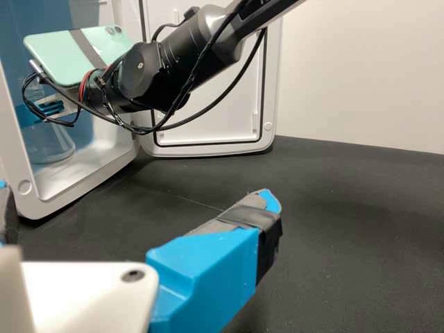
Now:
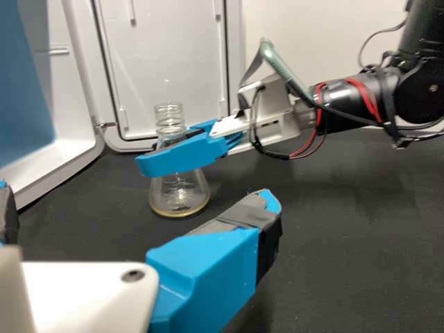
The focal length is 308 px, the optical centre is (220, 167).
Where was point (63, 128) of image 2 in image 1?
[101, 131]
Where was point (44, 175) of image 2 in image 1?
[84, 176]
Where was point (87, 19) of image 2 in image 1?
[134, 28]
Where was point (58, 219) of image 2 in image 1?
[97, 222]
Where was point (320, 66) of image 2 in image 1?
[357, 84]
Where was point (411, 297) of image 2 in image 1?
out of view
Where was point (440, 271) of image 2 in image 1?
out of view
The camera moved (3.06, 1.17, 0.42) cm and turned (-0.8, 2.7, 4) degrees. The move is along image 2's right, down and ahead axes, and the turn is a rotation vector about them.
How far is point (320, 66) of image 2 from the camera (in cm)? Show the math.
Match in image 1: (357, 84)
Lens distortion: small
Without the rotation = (357, 84) rotated by (0.8, -2.7, -4) degrees = (334, 72)
Disparity in x = 334 - 320 = 14 px
Pixels from centre = 334 - 220 = 114 px
Depth = (focal length · move right - pixels from centre · move ahead) / disparity = (308 · 3.06 - 114 · 0.42) / 14 = (942.48 - 47.88) / 14 = 894.6 / 14 = 63.9 cm
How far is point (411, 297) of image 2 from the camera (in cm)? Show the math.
Match in image 1: out of view, so can't triangulate
Depth ≈ 26.8 cm
